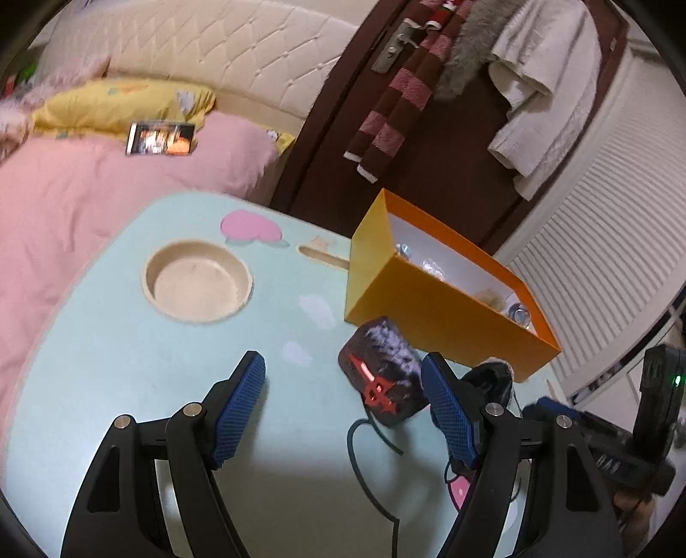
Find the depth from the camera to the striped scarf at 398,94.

0.521 metres

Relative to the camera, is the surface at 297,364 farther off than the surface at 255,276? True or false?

false

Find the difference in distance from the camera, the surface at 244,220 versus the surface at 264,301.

0.047 metres

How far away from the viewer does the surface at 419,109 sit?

0.541 metres

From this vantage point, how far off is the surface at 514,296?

0.308 metres

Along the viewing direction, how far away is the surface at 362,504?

0.101 metres

